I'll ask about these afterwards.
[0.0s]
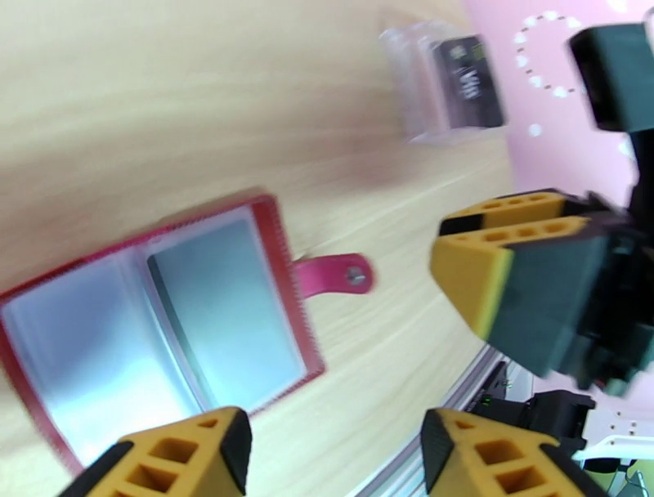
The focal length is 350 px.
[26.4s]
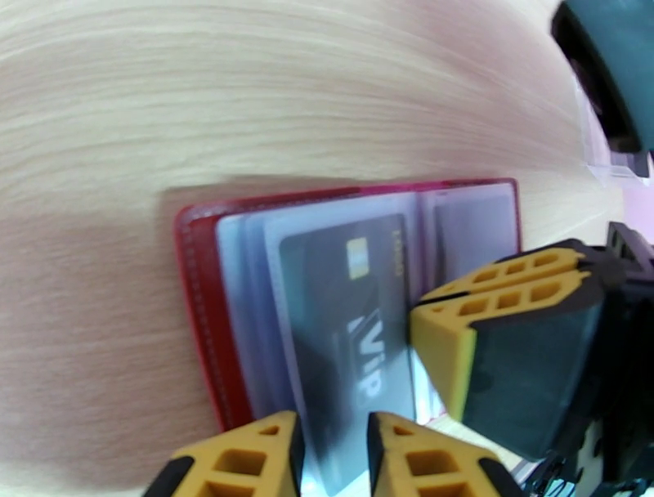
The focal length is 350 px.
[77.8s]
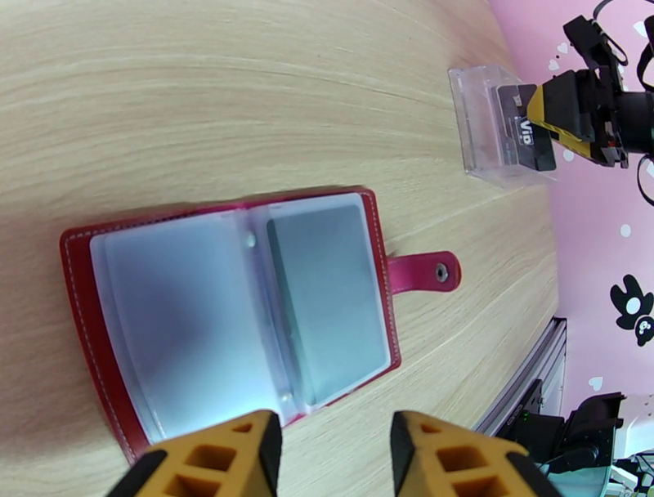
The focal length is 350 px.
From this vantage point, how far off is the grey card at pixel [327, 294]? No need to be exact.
About 0.16 m.

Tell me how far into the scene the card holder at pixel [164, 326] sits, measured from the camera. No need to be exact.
About 0.11 m.

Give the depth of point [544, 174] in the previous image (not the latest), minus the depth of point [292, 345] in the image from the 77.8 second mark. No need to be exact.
0.04 m.

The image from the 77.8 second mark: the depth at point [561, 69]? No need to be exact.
About 0.44 m.

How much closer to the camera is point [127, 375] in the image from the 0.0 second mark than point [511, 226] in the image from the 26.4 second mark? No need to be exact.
0.04 m.

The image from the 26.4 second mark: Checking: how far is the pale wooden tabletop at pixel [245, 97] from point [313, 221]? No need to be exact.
About 0.04 m.

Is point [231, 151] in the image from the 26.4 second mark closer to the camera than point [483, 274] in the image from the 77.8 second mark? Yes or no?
Yes.

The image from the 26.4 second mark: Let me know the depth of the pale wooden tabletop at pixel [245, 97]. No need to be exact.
About 0.09 m.

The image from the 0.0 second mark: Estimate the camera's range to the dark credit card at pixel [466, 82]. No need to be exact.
About 0.26 m.

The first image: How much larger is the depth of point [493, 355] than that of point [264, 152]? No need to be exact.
About 0.23 m.

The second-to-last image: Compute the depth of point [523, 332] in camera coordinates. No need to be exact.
About 0.07 m.

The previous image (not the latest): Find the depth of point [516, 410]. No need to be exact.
About 0.08 m.

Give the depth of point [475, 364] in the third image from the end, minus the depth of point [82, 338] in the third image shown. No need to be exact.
0.27 m.

